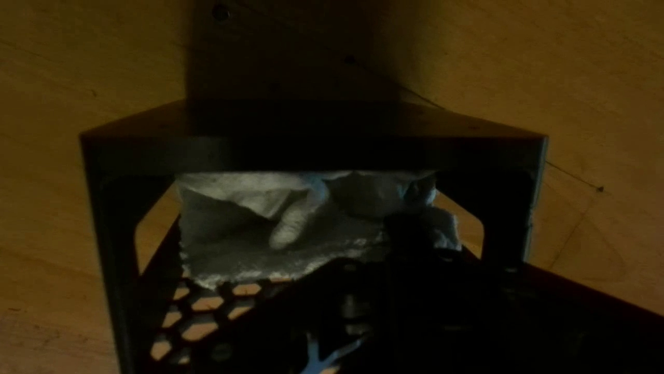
Between pixel (x=11, y=167) and pixel (x=95, y=342), the one that comes first in depth is pixel (x=11, y=167).
The Euclidean distance from pixel (x=208, y=21) to pixel (x=395, y=52) measures 110 mm.
From the lens, pixel (x=208, y=21) is about 213 mm away.
